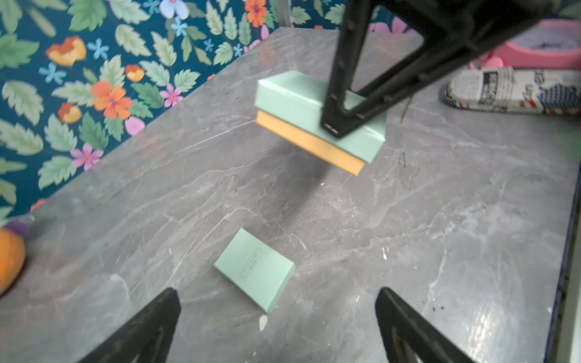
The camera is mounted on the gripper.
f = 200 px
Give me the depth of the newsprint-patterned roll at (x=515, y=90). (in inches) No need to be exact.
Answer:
11 inches
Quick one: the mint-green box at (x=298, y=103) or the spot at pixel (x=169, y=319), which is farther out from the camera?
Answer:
the mint-green box at (x=298, y=103)
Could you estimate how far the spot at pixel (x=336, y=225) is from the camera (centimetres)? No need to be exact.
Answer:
25 centimetres
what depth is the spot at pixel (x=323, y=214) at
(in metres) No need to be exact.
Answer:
0.27 metres
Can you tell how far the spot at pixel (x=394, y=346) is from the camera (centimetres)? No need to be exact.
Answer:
9 centimetres
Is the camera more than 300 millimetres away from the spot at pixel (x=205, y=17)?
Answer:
yes
